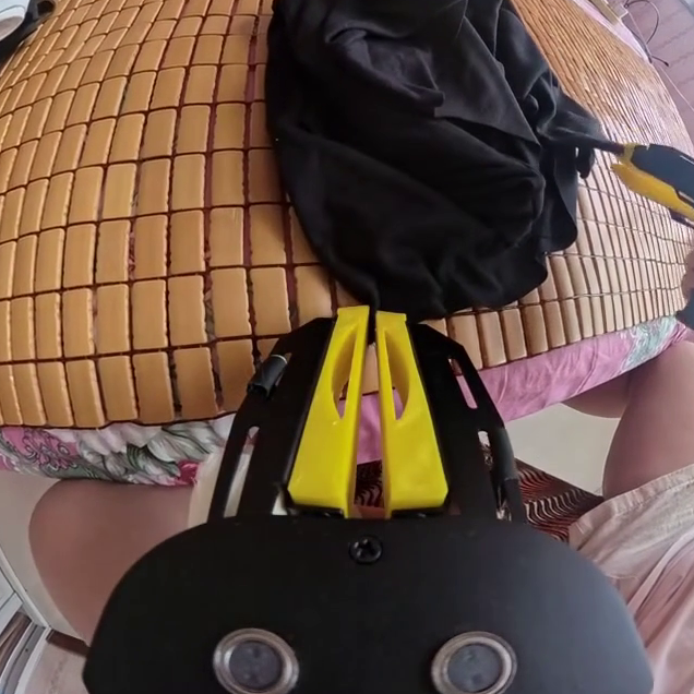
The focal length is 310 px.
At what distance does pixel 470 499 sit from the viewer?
0.200 ft

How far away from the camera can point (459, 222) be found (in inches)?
6.25

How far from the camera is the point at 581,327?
210 mm

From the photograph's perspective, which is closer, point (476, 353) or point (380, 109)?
point (380, 109)

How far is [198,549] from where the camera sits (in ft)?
0.17

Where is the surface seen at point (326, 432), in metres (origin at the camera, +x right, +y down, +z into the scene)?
(-0.005, 0.022, 0.077)

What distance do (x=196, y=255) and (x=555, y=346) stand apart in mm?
252

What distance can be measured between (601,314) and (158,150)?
0.37 m

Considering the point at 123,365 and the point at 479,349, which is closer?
the point at 123,365

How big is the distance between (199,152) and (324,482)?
7.21 inches

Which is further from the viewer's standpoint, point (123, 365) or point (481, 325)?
point (481, 325)

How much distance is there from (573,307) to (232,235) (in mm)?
255

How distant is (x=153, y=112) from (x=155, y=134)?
0.02 m

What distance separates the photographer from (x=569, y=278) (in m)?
0.21

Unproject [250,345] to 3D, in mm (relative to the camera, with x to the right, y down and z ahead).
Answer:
(-50, 0, 156)

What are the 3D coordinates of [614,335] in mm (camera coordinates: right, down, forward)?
(264, -3, 231)

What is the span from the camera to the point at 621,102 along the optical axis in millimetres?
270

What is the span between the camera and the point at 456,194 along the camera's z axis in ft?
0.51

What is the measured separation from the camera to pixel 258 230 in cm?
15.7

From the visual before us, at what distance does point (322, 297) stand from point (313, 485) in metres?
0.11

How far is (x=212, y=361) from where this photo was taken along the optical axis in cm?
15.1
